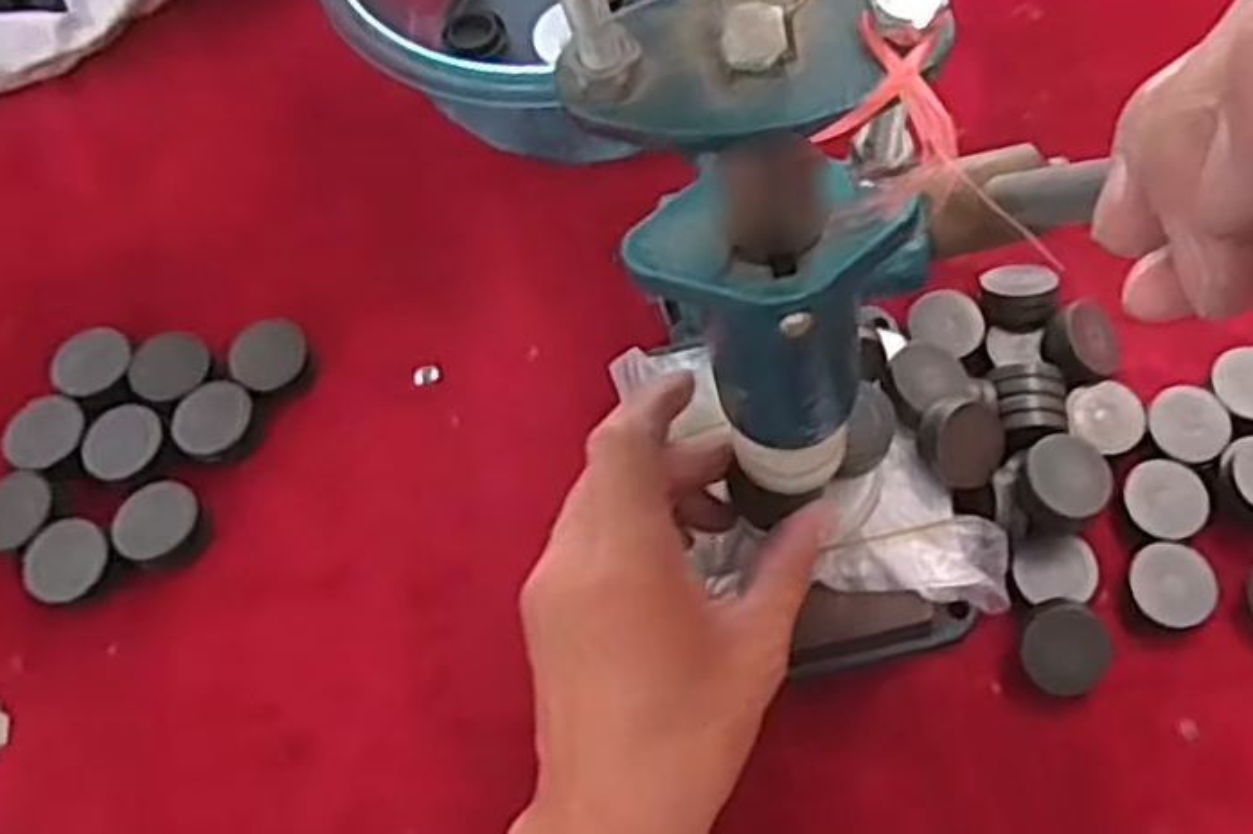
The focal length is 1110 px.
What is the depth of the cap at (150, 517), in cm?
44.4
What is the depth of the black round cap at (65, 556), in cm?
43.7
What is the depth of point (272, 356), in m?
0.470
